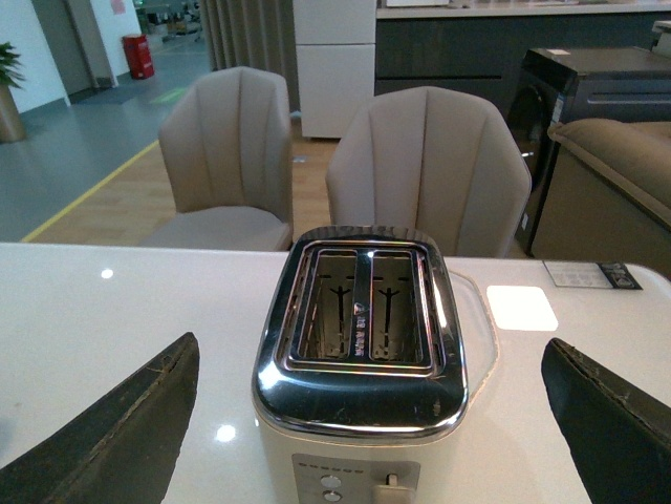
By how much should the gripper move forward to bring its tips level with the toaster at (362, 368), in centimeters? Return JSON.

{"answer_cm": 13.9}

